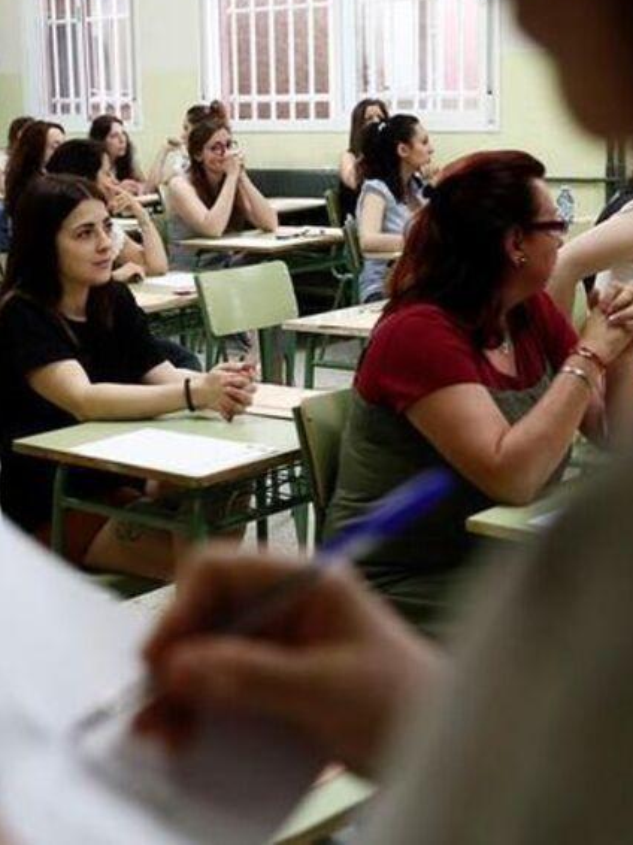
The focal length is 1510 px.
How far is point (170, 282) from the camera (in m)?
5.629
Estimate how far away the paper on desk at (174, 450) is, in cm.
298.4
